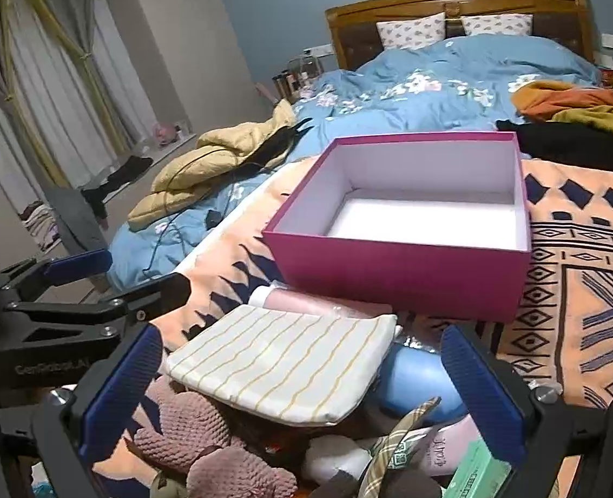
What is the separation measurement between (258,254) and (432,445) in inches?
15.59

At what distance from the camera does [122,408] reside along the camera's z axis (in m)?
0.074

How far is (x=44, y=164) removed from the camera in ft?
5.694

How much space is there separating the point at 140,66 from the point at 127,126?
20.15 inches

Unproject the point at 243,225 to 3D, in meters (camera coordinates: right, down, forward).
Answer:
(-0.118, -0.044, 0.617)

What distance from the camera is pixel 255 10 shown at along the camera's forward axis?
7.330 ft

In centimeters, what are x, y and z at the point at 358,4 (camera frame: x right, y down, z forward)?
(36.8, -164.6, 179.1)

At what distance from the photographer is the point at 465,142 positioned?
1.408ft

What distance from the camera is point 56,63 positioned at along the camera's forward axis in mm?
1628

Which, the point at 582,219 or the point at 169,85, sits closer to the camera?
the point at 582,219

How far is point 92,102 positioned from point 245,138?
186.2 centimetres

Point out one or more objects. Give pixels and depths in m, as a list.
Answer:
- green packet (468, 492): 0.154 m
- empty magenta box (398, 270): 0.334 m
- pink knitted toy (215, 465): 0.171 m

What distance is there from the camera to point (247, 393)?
0.218m

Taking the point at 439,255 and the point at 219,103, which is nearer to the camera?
the point at 439,255

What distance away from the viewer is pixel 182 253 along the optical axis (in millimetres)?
876

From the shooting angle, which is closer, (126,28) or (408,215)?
(408,215)

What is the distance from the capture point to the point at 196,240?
0.905 m

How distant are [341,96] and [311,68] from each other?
3.028ft
